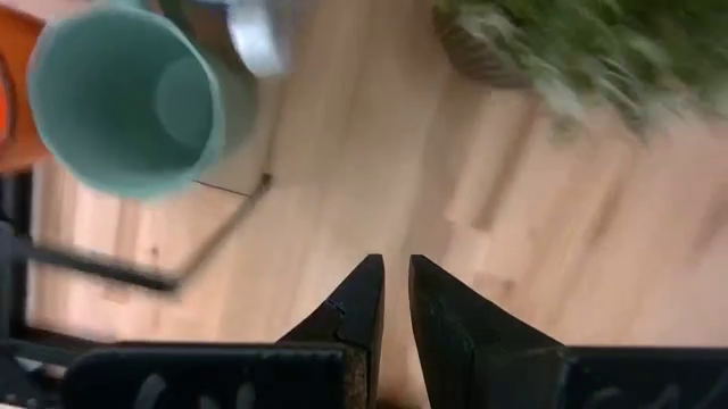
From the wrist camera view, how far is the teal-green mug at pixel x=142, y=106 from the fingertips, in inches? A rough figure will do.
8in

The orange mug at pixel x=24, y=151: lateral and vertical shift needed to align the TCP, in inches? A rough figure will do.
left 7in, up 1in

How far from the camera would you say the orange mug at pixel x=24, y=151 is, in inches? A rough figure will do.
7in

